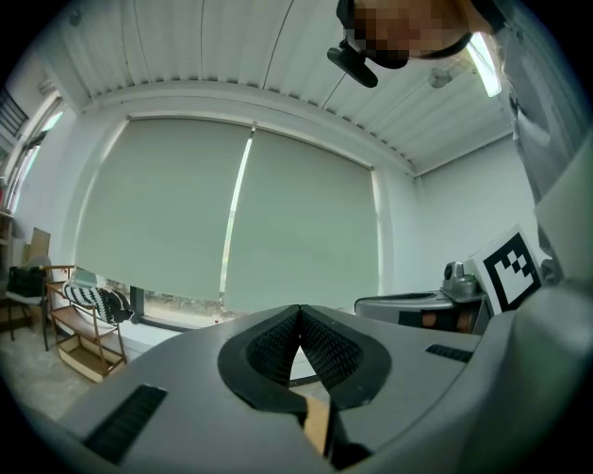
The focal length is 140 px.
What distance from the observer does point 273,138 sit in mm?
1588

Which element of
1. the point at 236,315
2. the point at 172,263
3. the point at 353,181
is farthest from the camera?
the point at 353,181

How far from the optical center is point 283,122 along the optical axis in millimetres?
1516

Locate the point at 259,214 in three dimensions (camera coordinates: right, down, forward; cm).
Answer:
(-36.4, -22.4, 137.9)

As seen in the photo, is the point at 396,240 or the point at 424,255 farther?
the point at 424,255

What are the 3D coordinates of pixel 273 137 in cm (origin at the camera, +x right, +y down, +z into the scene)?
(-29.0, -127.2, 158.8)

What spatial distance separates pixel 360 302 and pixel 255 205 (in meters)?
1.378

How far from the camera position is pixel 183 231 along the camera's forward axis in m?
1.101

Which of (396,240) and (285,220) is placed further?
(396,240)

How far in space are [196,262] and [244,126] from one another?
1.665m

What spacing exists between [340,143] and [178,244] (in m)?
2.319

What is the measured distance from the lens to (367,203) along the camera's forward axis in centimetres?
196.5

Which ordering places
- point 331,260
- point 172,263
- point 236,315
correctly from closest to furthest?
point 172,263 → point 236,315 → point 331,260

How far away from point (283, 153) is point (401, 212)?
1965mm

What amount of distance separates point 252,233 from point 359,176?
1.800 metres

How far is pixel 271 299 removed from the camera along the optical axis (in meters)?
1.286

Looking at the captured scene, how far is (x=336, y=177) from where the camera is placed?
5.973 ft

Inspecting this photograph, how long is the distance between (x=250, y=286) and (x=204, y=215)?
2.595 feet

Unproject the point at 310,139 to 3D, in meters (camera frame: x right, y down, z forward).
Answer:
(0.192, -1.342, 1.742)

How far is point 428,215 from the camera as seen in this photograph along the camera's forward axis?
214.7 cm

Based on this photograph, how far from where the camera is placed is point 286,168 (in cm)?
157.1

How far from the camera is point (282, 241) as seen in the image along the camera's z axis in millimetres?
1417

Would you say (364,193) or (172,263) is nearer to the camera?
(172,263)
